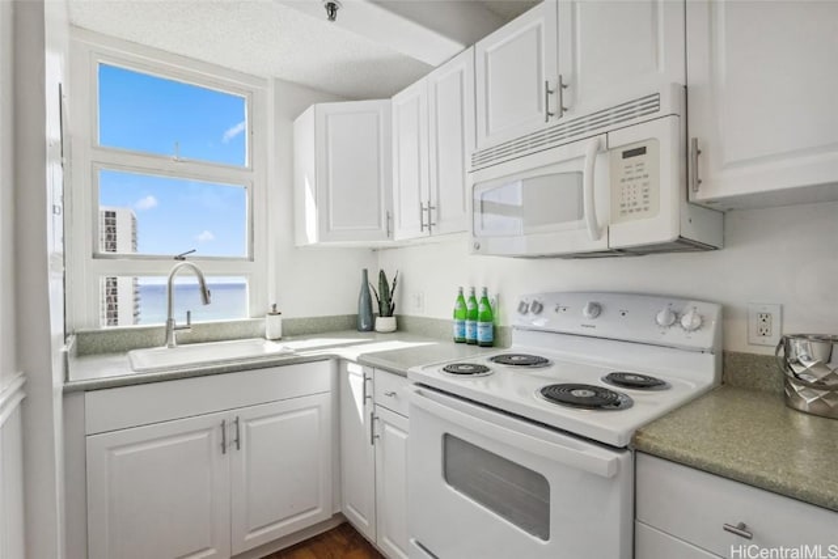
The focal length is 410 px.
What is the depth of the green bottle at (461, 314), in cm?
213.9
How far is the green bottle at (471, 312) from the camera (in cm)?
208.8
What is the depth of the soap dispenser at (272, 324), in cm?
238.3
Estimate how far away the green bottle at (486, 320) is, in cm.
202.3
